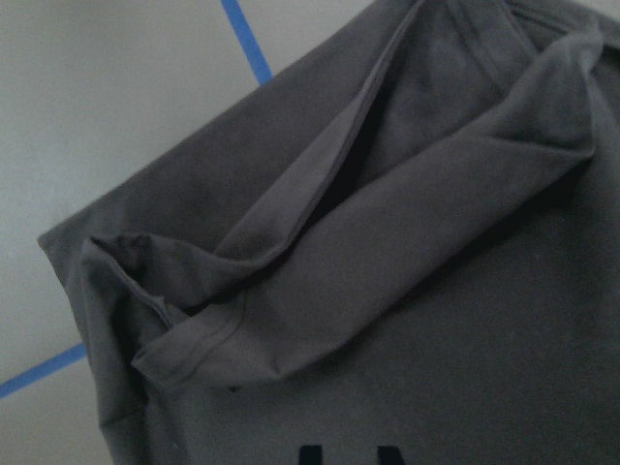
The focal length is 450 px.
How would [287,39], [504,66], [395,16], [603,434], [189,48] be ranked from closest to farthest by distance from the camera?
[603,434], [504,66], [395,16], [287,39], [189,48]

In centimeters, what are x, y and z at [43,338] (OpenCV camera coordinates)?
(-19.0, 7.6, 31.7)

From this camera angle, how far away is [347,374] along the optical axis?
0.771 ft

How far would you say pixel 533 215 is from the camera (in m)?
0.208

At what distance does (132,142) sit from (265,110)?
0.101 metres

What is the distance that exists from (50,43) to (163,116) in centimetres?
13.0

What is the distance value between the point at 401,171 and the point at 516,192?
2.12 inches

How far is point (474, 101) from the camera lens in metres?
0.223

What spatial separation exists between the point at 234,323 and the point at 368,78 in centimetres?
15.0

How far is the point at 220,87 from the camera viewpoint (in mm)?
279

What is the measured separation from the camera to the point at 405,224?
219 millimetres

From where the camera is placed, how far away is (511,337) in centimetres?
20.8

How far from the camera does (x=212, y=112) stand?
0.280 meters

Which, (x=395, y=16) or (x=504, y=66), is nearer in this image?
(x=504, y=66)

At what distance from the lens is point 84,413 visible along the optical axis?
298 mm

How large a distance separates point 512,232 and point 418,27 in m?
0.117

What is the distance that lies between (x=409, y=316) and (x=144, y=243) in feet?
0.518

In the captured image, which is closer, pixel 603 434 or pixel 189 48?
pixel 603 434

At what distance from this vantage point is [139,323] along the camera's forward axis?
0.266 meters

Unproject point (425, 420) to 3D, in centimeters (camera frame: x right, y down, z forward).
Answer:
(5.6, 9.3, 21.9)

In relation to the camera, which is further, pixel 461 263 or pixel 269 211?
pixel 269 211

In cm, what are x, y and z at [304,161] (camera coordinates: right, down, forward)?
(-0.4, -3.8, 24.6)

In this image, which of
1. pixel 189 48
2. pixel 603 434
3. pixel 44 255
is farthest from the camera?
pixel 44 255
